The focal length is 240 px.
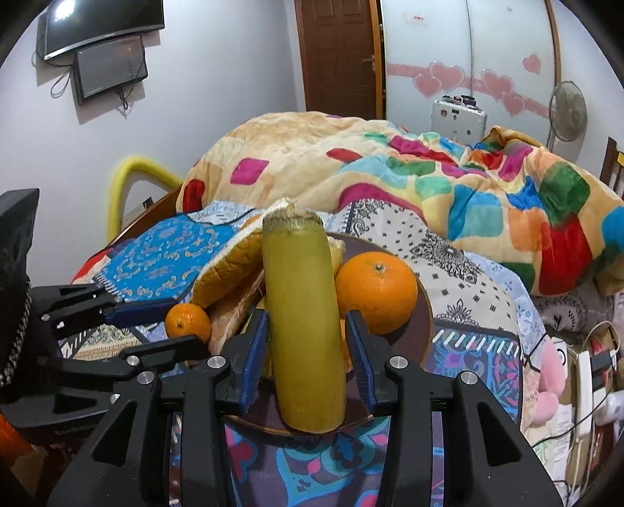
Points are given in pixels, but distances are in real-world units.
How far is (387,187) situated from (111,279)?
0.459 meters

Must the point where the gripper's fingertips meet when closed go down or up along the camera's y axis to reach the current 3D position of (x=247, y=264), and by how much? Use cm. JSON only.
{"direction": "up", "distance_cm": 3.3}

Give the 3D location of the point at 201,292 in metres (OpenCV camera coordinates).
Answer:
(-0.070, 0.023, 0.153)

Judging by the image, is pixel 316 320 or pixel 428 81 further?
pixel 428 81

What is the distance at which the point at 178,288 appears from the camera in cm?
23.5

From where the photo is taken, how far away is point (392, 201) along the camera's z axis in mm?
355

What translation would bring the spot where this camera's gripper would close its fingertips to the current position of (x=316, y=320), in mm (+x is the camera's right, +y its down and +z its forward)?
(4, -9, -23)

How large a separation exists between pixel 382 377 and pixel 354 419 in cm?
6.1

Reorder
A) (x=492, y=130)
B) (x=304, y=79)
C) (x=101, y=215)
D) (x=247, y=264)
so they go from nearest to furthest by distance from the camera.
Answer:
(x=247, y=264) < (x=492, y=130) < (x=101, y=215) < (x=304, y=79)

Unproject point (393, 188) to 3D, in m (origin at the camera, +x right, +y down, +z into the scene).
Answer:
(0.159, -0.125, 0.401)

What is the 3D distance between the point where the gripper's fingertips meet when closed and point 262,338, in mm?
35

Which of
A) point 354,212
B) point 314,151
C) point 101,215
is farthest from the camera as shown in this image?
point 101,215

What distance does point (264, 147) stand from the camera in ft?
1.934

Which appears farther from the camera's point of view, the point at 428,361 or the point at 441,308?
the point at 441,308

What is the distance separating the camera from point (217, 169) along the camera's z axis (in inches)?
24.37

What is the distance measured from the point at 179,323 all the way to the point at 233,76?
196.8 centimetres

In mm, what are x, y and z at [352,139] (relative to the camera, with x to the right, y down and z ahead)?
(144, -358, 655)

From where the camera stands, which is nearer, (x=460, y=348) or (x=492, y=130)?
(x=460, y=348)

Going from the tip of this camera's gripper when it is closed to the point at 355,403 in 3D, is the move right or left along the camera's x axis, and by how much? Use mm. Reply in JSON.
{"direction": "right", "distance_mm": 28}

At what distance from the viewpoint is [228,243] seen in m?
0.145

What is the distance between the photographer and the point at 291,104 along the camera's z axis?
2252 millimetres

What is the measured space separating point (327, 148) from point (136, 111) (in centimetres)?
112.5

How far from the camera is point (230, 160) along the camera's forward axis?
1.979ft

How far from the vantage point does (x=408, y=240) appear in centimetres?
29.9

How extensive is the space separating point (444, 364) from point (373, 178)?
0.327 m

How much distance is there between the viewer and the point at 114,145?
32.70 inches
